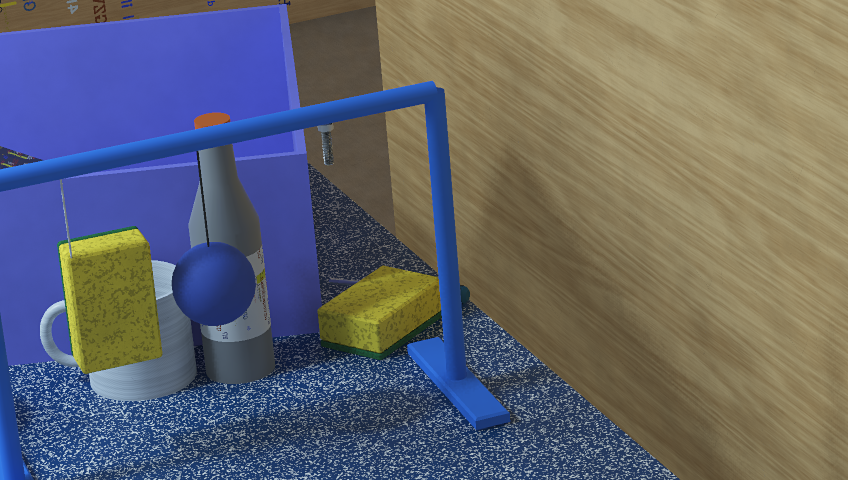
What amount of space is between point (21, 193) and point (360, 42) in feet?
10.76

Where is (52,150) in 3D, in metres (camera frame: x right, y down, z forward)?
(-0.370, -0.089, 2.827)

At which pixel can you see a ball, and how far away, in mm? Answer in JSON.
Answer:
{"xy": [213, 283], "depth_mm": 2229}

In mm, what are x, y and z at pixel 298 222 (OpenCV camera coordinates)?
(-109, -15, 2454)

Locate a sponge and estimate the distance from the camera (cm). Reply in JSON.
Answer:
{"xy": [110, 299], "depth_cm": 223.1}

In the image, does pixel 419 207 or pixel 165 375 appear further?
pixel 419 207

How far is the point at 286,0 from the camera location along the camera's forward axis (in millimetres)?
5787

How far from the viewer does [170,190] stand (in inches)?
95.75

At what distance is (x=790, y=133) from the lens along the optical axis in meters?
2.47

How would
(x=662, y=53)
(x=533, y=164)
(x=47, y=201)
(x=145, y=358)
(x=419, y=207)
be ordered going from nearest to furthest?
1. (x=145, y=358)
2. (x=47, y=201)
3. (x=662, y=53)
4. (x=533, y=164)
5. (x=419, y=207)

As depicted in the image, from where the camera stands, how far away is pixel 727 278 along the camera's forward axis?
2645mm

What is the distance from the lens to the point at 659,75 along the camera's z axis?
2.68 m

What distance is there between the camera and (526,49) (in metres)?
2.96

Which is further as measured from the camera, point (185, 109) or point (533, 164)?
point (533, 164)

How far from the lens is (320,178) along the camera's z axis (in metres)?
2.82

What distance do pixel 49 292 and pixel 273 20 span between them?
1.506 feet

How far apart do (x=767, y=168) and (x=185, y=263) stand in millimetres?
573

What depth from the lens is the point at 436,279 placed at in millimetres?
2492

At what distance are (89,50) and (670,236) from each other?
0.60 m
